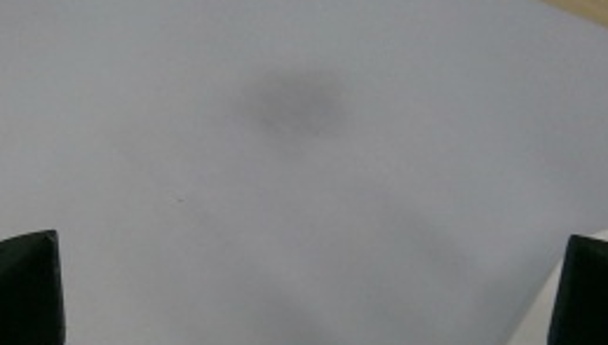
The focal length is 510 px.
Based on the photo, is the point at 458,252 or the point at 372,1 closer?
the point at 458,252

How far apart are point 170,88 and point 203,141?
0.050m

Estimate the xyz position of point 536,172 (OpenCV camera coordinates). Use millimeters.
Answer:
(114, 1, 265)

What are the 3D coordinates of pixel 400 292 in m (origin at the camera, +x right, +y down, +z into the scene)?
(0.042, 0.053, 0.228)

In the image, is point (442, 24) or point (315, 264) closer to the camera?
point (315, 264)

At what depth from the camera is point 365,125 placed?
0.285 metres

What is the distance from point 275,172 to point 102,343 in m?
0.119

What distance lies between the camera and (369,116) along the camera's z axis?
0.948 ft

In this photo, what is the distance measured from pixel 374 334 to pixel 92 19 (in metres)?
0.281

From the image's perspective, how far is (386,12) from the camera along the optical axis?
13.40 inches

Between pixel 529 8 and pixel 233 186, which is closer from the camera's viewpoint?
pixel 233 186

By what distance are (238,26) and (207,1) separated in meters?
0.038

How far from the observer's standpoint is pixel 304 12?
34.4cm

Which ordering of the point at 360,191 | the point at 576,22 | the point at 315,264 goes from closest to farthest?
the point at 315,264, the point at 360,191, the point at 576,22

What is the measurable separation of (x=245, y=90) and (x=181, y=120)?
42mm

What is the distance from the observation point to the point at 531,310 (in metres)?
0.192

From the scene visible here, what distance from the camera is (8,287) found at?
0.230 ft

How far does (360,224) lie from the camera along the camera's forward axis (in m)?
0.249

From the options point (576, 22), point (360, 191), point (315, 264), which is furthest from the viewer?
point (576, 22)

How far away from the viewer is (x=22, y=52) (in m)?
0.331

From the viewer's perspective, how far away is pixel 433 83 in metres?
0.303

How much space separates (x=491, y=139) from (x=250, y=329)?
15.9 centimetres

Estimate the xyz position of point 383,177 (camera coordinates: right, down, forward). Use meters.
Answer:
(0.040, 0.003, 0.265)
